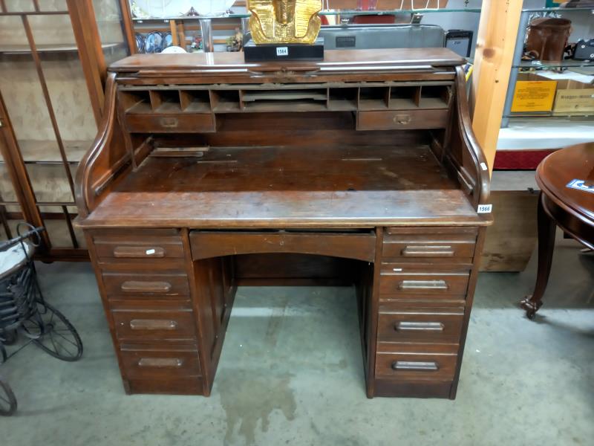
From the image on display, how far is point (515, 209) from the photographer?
2.30 m

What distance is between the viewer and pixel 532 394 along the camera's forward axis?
178 cm

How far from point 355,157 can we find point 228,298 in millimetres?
957

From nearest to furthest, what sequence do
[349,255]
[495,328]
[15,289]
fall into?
[349,255]
[15,289]
[495,328]

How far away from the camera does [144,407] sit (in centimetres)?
176

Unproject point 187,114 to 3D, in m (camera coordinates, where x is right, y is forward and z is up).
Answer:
(-0.41, 1.63, 0.41)

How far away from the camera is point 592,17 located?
248cm

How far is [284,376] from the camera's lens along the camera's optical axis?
74.5 inches

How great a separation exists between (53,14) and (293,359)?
75.6 inches

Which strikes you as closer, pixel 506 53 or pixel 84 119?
pixel 506 53

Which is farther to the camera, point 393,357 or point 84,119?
point 84,119

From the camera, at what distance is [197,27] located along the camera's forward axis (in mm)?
3641

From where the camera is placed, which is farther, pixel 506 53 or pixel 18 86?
pixel 18 86

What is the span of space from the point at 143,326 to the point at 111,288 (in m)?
0.19

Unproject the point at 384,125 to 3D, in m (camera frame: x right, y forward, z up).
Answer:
(0.33, 1.64, 0.36)

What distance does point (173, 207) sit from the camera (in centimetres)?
148

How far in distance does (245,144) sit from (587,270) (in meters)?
2.09

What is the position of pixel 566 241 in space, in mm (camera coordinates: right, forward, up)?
(1728, 2805, -121)

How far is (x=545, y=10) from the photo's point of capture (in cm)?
211

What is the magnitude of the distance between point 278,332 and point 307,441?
0.60 metres

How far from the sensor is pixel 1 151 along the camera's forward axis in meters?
2.28

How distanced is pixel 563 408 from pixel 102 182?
6.35 feet

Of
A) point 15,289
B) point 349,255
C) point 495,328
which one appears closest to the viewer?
point 349,255
